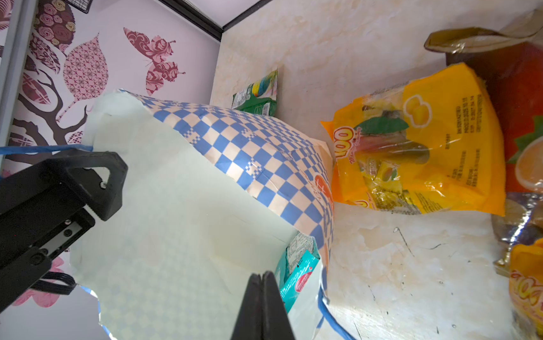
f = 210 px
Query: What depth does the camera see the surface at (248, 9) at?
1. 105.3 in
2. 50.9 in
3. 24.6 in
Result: 3
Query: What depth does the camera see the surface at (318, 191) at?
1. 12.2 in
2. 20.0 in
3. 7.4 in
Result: 3
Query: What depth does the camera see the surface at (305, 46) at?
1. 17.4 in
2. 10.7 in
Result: 1
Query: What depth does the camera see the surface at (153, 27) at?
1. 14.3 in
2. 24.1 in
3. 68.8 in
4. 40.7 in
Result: 2
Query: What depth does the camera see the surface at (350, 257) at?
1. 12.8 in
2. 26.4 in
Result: 1
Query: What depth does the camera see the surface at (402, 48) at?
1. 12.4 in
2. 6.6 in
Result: 1
